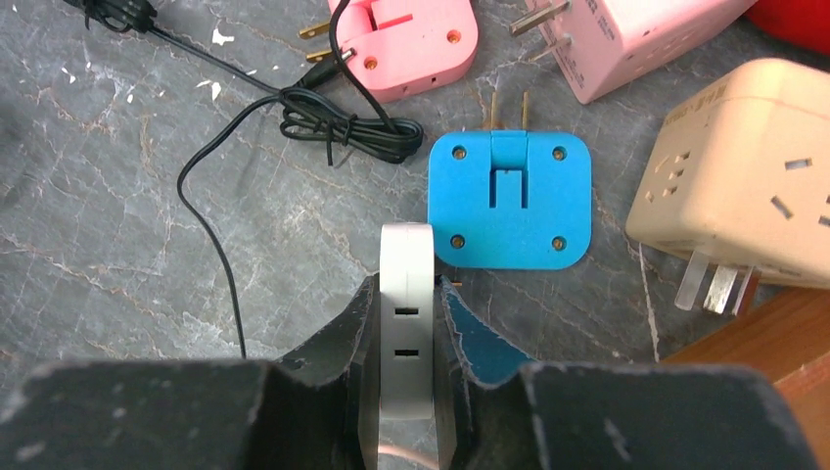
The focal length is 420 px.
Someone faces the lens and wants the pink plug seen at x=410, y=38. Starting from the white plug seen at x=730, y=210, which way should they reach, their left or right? right
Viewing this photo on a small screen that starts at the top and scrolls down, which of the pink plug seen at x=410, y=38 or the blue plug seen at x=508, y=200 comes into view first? the pink plug
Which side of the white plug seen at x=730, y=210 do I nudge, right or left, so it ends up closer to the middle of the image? right
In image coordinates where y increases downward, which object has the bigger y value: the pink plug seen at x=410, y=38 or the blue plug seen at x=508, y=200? the blue plug
